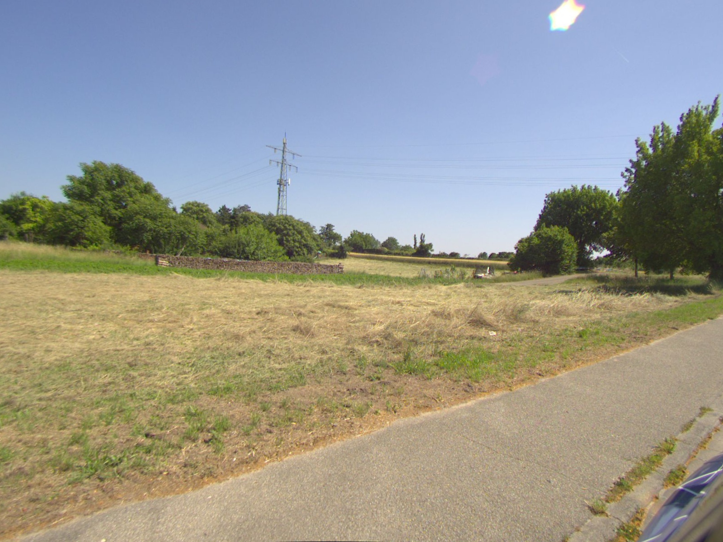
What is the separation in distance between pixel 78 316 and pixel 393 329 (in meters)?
6.87

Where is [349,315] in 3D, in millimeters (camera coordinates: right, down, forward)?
(-324, 1045, 10936)

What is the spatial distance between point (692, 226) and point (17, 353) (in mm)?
37173

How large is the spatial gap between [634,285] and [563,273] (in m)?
15.4

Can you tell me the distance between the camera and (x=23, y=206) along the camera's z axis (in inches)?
2171

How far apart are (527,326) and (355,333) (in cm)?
355

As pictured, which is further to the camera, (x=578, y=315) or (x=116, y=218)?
(x=116, y=218)

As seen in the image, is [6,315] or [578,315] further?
[578,315]

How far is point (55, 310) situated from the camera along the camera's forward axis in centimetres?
994

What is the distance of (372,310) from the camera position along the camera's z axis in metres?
13.0

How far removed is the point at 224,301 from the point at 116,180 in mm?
53845

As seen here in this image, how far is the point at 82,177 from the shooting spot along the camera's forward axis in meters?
53.3

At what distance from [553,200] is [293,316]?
2640 inches

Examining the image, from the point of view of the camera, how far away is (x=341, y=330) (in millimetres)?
9238

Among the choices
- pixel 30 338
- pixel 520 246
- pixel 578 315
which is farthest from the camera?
pixel 520 246

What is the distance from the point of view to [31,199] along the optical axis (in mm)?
56075

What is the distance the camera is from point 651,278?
155 ft

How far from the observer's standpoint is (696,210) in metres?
32.6

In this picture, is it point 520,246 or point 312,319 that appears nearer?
point 312,319

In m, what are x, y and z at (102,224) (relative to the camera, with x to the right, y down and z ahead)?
(-35.00, -6.08, 58.33)

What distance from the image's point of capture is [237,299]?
1507cm

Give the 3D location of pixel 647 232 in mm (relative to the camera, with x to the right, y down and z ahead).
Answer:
(21696, -2850, 35636)

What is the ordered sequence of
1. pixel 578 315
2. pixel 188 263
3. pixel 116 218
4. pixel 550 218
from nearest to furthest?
pixel 578 315 → pixel 188 263 → pixel 116 218 → pixel 550 218
